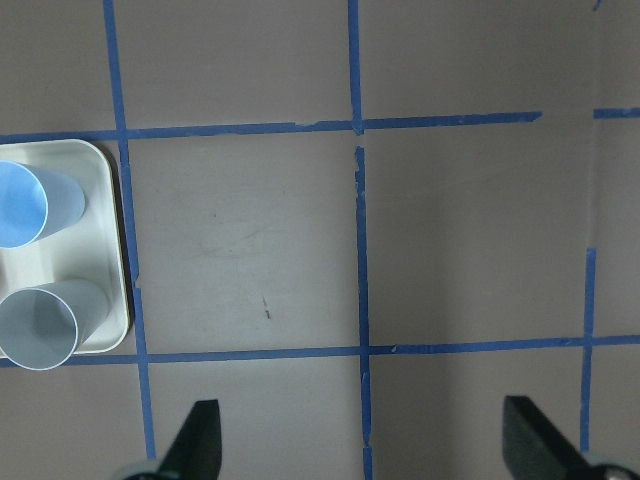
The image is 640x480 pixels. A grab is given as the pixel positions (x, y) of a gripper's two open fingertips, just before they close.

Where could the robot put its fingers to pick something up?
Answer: [[43, 152], [66, 244]]

